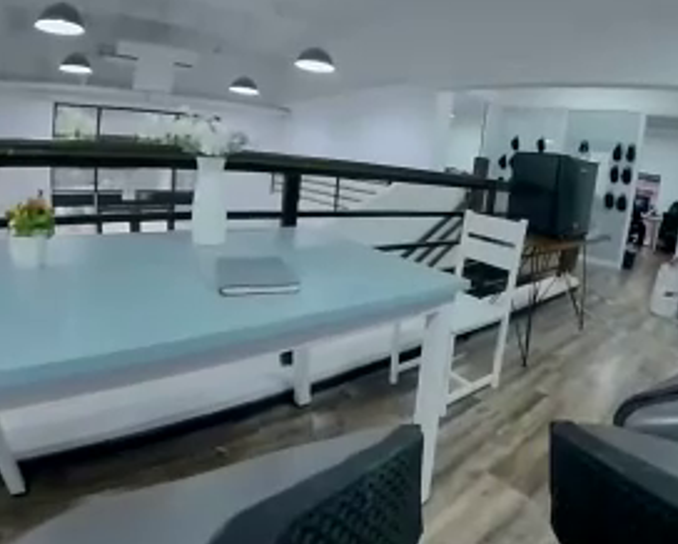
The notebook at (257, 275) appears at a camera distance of 33 inches.
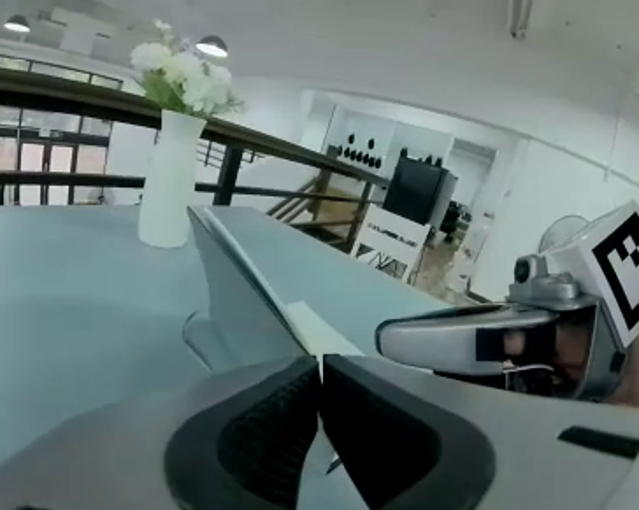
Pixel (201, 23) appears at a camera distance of 145 inches.
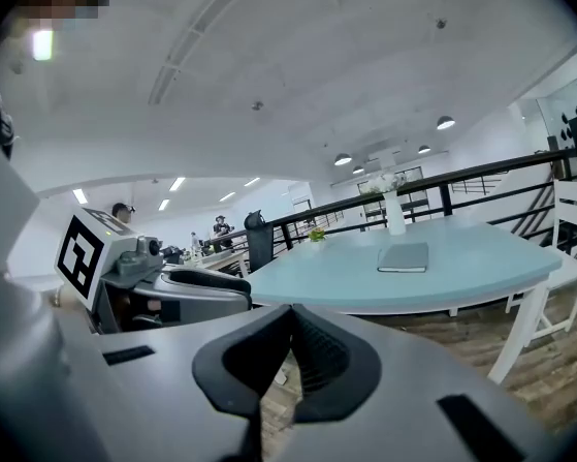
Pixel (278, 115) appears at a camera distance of 129 inches.
